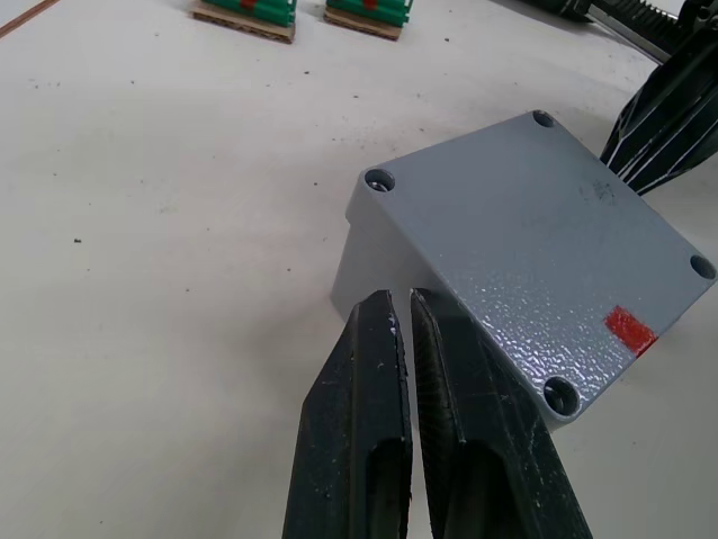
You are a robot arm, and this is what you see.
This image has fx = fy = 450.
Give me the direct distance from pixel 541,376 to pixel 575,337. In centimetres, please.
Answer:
1.5 cm
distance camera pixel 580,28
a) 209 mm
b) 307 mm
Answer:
b) 307 mm
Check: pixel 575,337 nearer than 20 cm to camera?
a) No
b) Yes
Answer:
b) Yes
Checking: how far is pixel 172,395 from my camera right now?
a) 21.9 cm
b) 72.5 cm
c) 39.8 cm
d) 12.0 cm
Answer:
d) 12.0 cm
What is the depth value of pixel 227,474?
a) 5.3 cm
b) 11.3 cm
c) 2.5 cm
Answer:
b) 11.3 cm
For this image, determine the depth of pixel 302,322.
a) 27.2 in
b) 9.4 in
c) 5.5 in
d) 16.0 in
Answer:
c) 5.5 in
